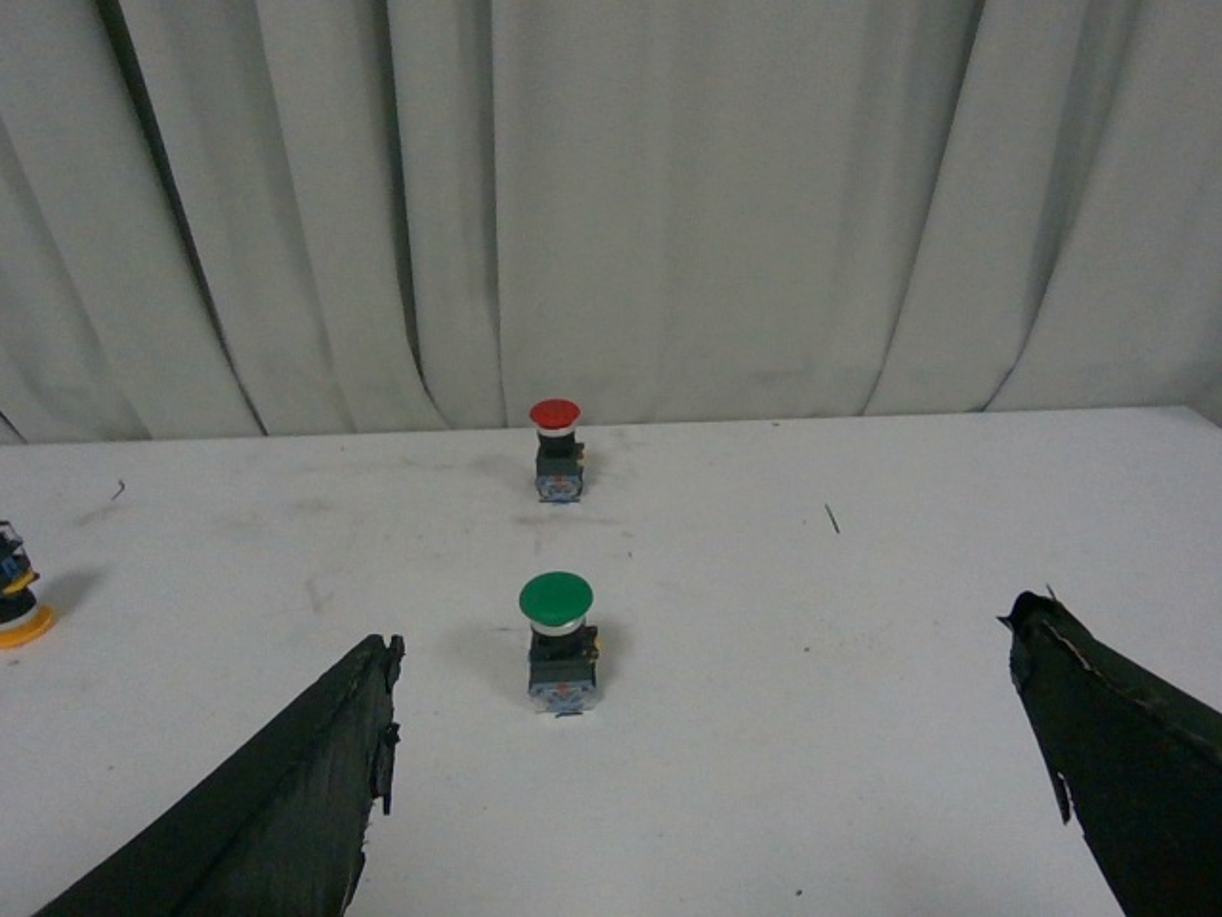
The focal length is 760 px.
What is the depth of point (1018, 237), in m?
0.604
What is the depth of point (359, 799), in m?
0.088
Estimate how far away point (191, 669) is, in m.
0.464
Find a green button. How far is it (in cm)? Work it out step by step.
Position in the image: (554, 600)
Opposite edges: (520, 598), (592, 598)
Size in pixels = 592 - 520 = 72 px
Actual size ≈ 3.7 cm
Distance = focal length · actual size / size in pixels = 760 · 3.7 / 72 = 39.1 cm
